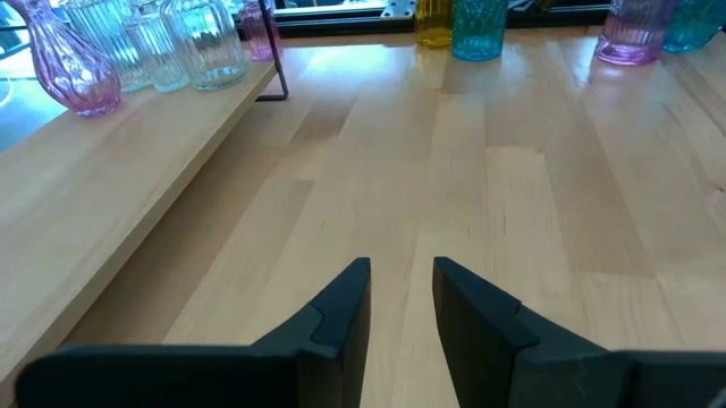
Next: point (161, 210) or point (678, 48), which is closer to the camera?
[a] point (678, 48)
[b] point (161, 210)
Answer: [b]
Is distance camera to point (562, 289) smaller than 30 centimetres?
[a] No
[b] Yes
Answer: [b]
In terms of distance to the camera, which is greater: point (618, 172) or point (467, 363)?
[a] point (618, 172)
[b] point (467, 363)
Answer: [a]
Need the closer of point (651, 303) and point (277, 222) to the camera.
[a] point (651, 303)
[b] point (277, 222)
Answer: [a]
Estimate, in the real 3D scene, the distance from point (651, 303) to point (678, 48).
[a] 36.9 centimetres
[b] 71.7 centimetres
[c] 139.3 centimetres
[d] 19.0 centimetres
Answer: [a]
